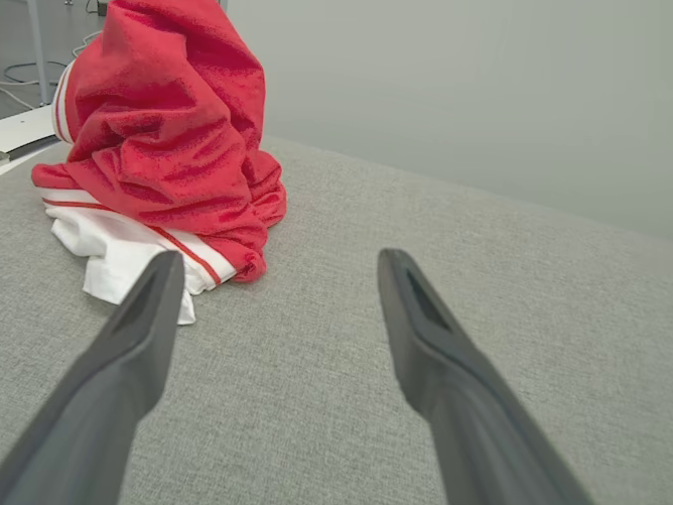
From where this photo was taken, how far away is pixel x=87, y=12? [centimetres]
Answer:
206.1cm
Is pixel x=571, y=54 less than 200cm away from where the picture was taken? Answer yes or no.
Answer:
Yes
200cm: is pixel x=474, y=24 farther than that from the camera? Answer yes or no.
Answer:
No
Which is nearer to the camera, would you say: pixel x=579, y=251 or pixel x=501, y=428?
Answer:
Pixel x=501, y=428
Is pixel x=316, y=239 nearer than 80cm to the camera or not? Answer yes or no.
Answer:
Yes
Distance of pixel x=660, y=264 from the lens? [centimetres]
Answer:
43.7cm
